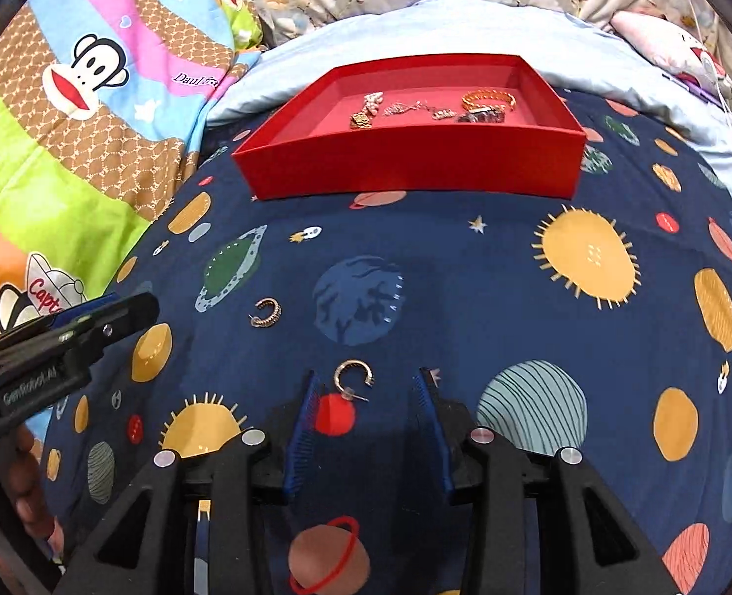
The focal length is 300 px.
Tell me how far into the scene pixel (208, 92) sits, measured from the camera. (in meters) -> 0.430 m
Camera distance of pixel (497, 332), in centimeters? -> 12.7 cm
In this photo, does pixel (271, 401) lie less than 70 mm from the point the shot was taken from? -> no
